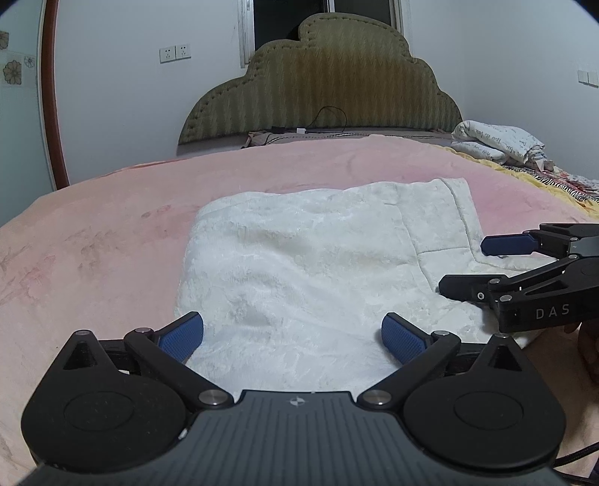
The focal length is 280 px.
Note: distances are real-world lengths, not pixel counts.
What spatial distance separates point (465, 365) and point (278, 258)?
4.96 inches

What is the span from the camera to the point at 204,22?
3.599ft

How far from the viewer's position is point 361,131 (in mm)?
1578

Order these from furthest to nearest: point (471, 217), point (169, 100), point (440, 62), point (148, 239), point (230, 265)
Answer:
point (440, 62) > point (169, 100) > point (148, 239) > point (471, 217) > point (230, 265)

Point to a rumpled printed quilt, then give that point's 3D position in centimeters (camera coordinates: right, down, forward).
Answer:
(498, 142), at (75.9, -41.6, 80.4)

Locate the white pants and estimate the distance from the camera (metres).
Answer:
(300,262), 0.179 metres

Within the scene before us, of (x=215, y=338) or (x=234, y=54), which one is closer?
(x=215, y=338)

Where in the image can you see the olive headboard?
(318,82)

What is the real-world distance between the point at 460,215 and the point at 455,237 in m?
0.035

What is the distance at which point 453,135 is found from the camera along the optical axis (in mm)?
990

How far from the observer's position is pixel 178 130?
4.377 ft

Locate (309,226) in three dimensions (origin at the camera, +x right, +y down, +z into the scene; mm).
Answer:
(7, -17, 192)

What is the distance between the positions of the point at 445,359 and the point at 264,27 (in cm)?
181.7

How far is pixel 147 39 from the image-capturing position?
1025 millimetres

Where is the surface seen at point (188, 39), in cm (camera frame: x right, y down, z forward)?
(-60.9, -116.6, 111.7)

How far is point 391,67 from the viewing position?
150.6 centimetres

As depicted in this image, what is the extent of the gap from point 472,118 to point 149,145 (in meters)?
2.431

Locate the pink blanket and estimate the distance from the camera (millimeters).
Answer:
[93,243], 282 millimeters

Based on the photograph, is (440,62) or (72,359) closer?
(72,359)

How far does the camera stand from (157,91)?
3.910 feet

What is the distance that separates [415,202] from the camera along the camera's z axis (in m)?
0.230
